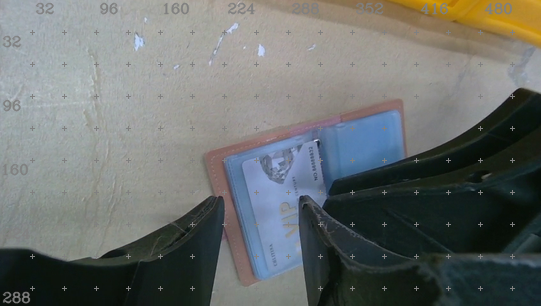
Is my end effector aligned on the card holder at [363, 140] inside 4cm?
no

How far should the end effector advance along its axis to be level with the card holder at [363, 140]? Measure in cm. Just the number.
6.2

